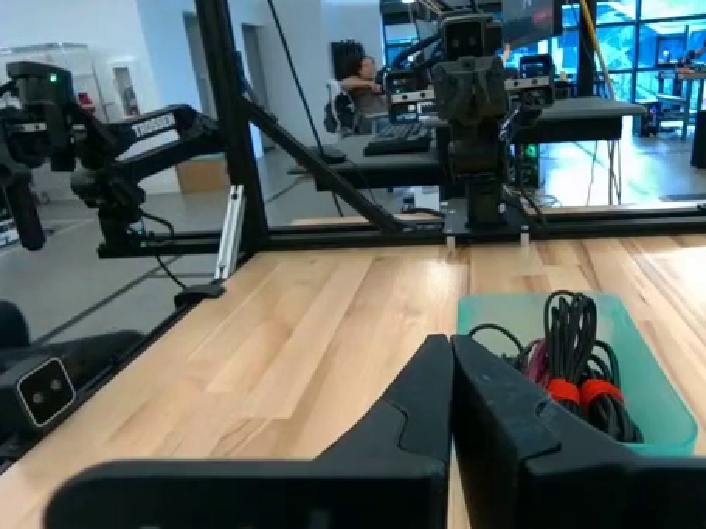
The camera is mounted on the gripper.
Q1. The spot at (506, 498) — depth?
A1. 65 mm

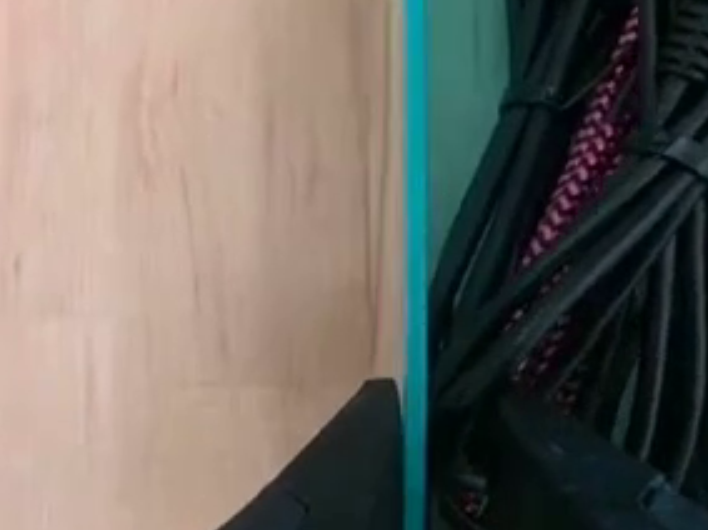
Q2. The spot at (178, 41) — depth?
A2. 150 mm

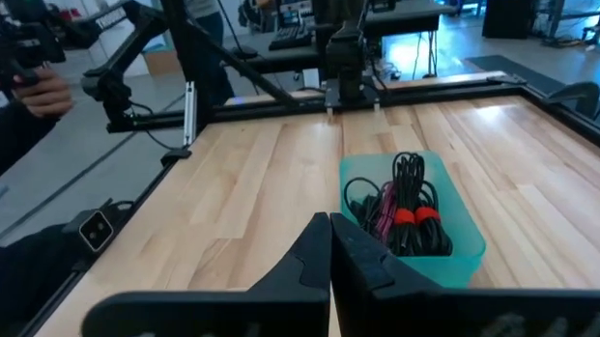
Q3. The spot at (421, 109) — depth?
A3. 684 mm

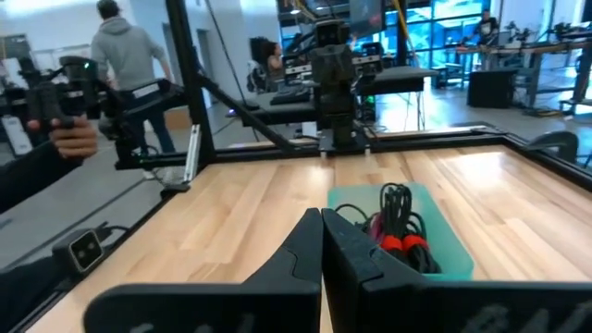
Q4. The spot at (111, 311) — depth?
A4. 34 mm

